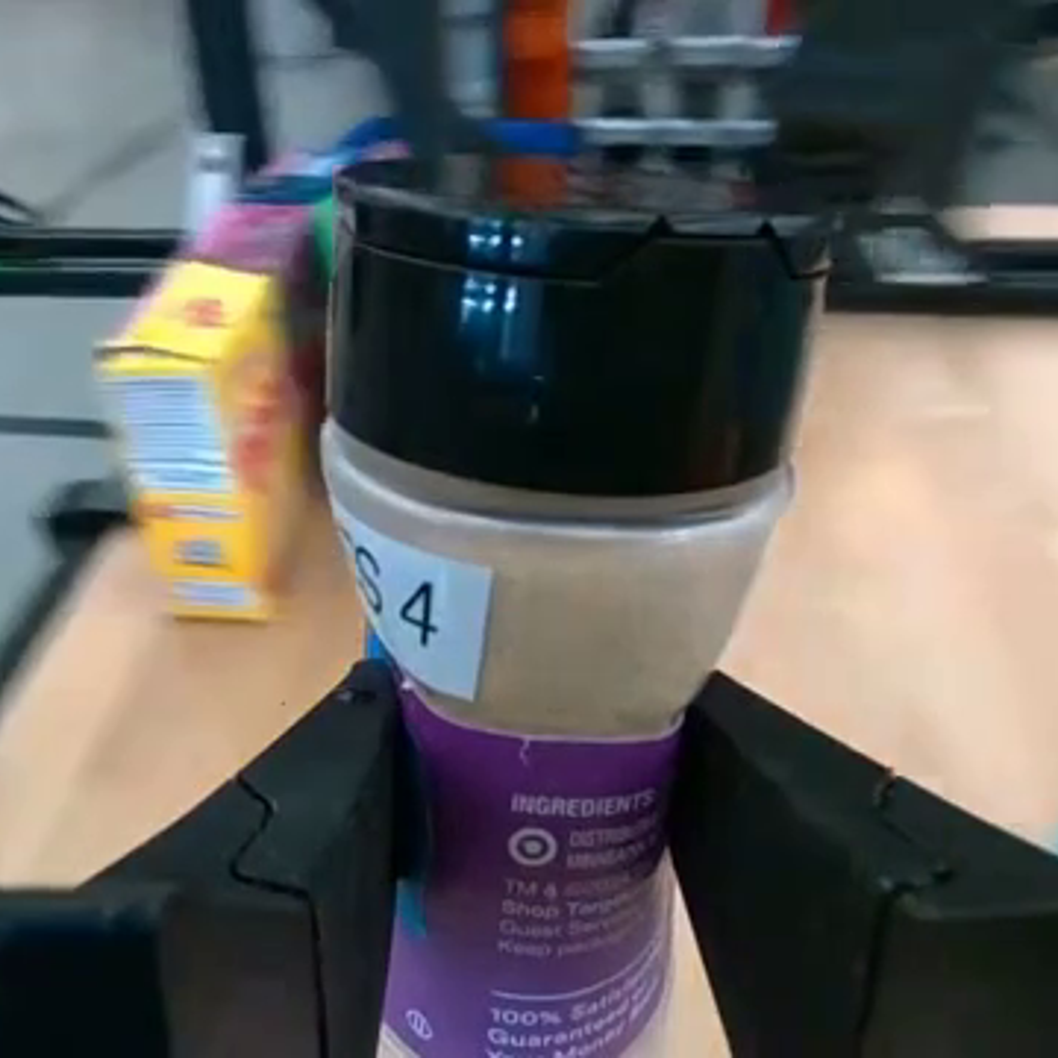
With the yellow box at (195,365) as the reference, the spice bottle lies to the right in the picture.
the yellow box at (195,365) is the destination; in depth from the camera, the spice bottle goes farther
